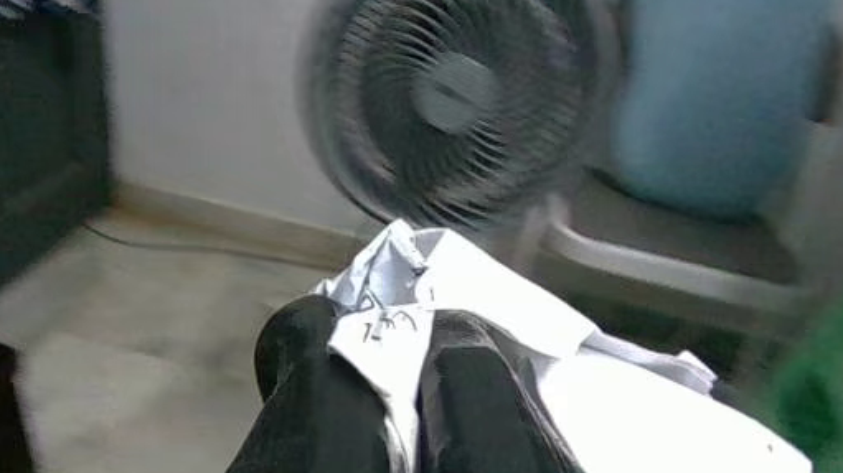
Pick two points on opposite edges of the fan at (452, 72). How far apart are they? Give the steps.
Actual span ~ 24.1 cm
Endpoints: (318, 16), (590, 131)
Apparent span = sqrt((590 - 318)**2 + (131 - 16)**2) = 295 px
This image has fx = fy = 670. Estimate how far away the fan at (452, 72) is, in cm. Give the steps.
Depth = focal length * actual span / apparent span = 670 * 24.1 / 295 = 54.7 cm
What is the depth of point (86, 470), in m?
1.00
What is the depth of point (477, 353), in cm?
7.3
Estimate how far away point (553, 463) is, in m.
0.06
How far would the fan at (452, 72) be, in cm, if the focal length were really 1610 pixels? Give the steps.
Depth = focal length * actual span / apparent span = 1610 * 24.1 / 295 = 131.5 cm
